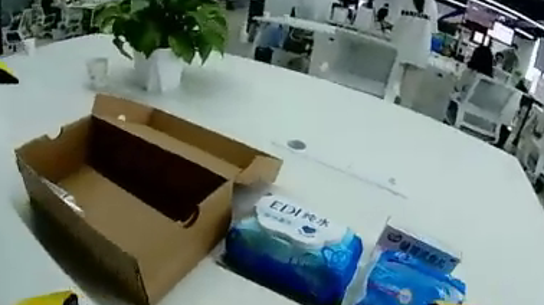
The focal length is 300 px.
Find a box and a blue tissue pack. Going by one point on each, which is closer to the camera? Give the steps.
Box: pixel (137, 180), depth ≈ 44.0 cm
Blue tissue pack: pixel (287, 248), depth ≈ 31.2 cm
Comparison: 31.2 < 44.0
Answer: blue tissue pack
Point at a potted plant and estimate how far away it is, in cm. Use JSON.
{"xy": [171, 28], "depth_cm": 70.3}
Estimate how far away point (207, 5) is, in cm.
73.9
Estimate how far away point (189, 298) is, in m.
0.303
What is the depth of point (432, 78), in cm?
246.7
